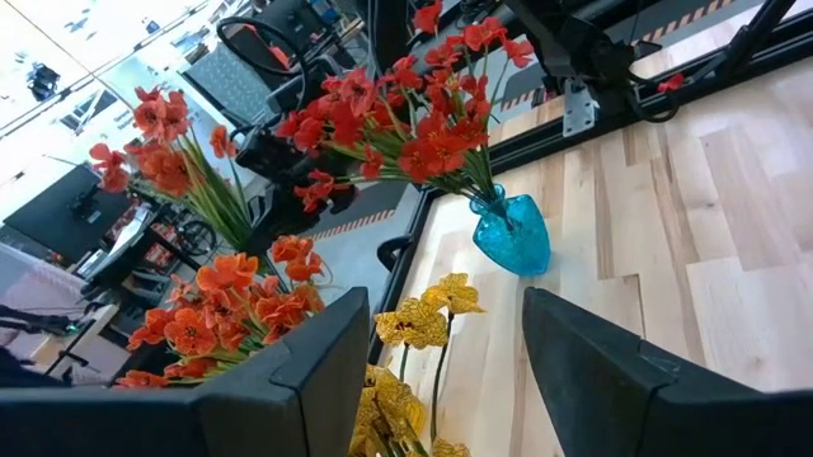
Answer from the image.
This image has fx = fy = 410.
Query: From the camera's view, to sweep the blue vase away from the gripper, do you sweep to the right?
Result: yes
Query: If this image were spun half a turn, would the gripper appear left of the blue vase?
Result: no
